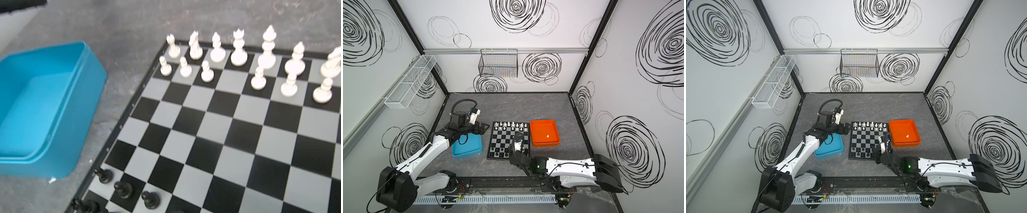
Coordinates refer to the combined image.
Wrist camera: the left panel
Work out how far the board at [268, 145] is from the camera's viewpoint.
Estimated at 21.4 centimetres.
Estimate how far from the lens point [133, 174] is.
Close to 23.7 centimetres.
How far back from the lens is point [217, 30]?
Looks like 35.6 centimetres.
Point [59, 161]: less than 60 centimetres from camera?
Yes.
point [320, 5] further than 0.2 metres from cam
Yes.
